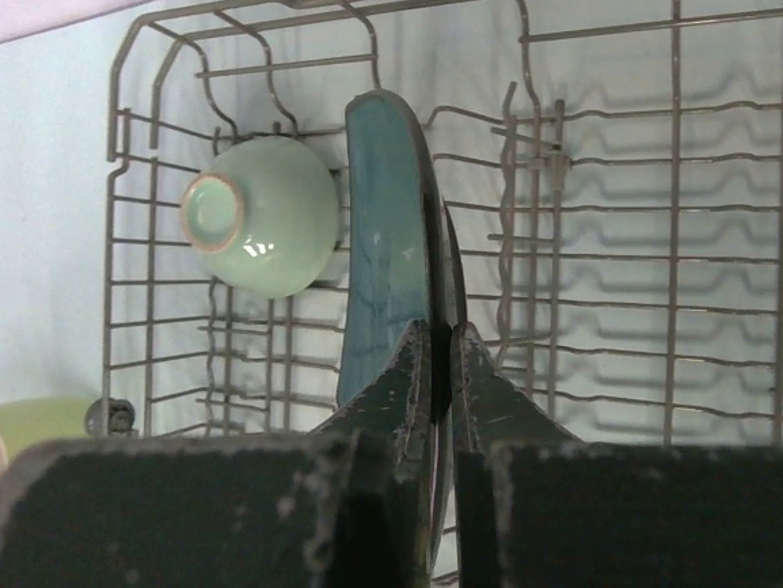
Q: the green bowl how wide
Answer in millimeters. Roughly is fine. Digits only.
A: 109
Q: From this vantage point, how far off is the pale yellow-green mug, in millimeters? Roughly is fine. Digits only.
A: 414
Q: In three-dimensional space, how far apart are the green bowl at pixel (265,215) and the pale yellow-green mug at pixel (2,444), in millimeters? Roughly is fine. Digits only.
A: 259
